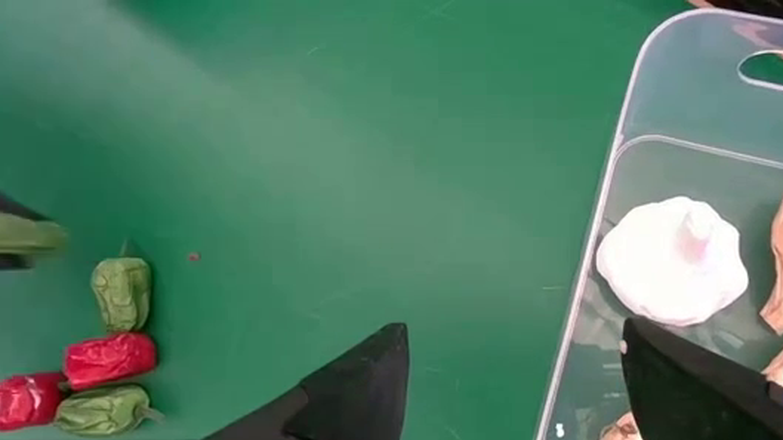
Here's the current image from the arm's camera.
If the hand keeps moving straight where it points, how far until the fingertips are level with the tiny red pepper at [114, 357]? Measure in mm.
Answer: About 97 millimeters
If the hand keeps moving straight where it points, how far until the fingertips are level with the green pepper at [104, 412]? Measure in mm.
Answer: About 85 millimeters
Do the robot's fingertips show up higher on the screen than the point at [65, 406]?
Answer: Yes
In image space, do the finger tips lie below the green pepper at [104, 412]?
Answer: No
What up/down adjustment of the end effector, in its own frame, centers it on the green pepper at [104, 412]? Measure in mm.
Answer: Down by 85 millimeters
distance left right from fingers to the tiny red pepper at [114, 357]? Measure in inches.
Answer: Left by 7 inches
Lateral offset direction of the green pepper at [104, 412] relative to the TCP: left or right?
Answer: Left
